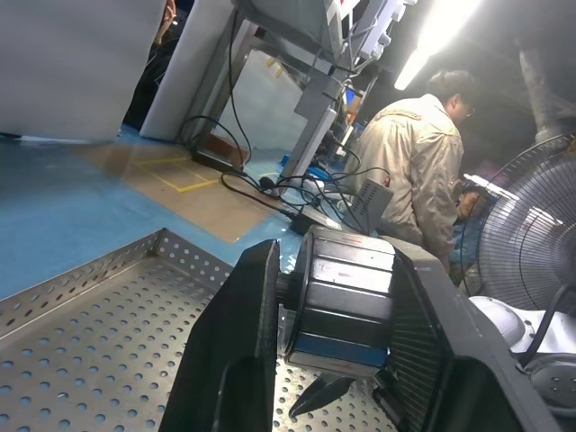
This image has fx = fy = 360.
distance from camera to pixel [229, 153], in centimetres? About 106.2 cm.
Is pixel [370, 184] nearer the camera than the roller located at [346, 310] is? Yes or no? No
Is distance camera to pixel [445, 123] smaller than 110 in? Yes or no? Yes
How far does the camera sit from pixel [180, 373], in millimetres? 61 mm.
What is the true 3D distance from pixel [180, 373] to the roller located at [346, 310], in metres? I get 0.040 m.
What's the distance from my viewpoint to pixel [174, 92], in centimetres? It's roughly 90.1 cm from the lens.
